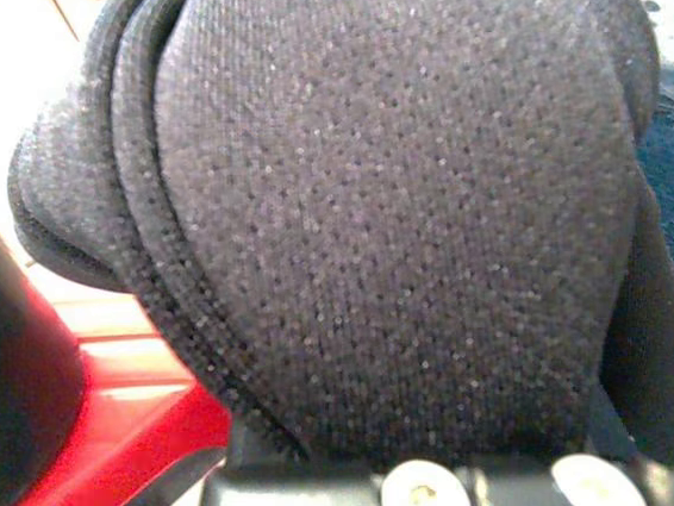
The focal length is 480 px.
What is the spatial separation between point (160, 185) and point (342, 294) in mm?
24

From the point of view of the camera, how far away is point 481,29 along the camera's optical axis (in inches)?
2.12

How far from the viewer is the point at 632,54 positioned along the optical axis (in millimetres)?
61

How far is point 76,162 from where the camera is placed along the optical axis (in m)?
0.06

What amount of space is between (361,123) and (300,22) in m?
0.01

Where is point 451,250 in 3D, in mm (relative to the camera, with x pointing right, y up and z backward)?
(13, 0, -54)

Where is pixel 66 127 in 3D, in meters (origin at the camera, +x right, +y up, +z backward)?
(-0.034, 0.016, -0.060)

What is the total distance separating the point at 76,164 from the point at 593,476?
0.07 meters

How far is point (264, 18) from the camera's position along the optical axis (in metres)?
0.06

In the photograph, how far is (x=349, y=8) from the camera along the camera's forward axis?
56mm

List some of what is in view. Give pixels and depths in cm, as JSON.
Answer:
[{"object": "dark grey knitted cloth", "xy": [401, 195], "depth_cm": 5.3}]

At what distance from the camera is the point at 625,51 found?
0.06m

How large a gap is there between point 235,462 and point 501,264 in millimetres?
41

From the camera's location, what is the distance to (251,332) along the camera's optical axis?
55 millimetres

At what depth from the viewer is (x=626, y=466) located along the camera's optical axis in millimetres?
56
